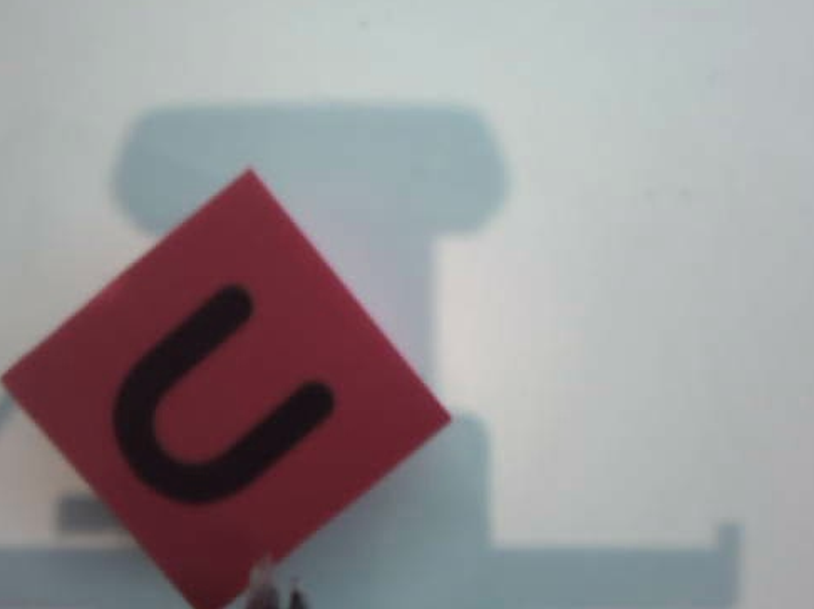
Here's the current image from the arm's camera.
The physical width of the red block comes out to 0.050 metres.
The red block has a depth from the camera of 0.119 metres.
